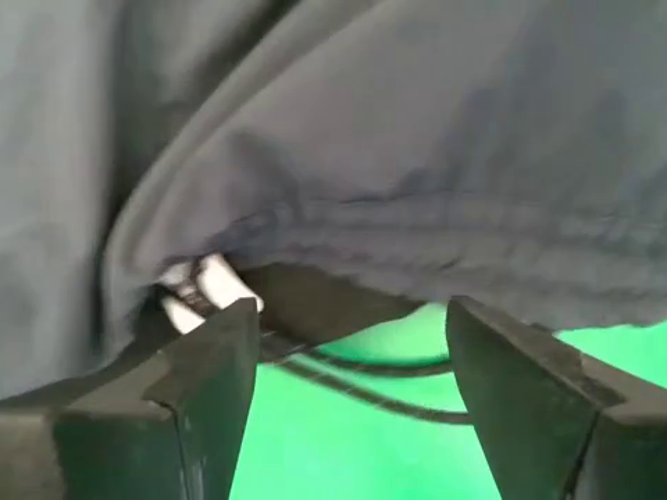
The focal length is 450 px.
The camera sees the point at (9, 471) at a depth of 3.3 cm.
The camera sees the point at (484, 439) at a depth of 9.1 cm.
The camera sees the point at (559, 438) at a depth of 6.9 cm.
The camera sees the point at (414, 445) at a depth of 22.4 cm.
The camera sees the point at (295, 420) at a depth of 22.1 cm.
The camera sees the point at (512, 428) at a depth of 8.0 cm.
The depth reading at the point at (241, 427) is 9.3 cm.
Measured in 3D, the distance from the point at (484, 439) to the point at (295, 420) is 14.6 cm.
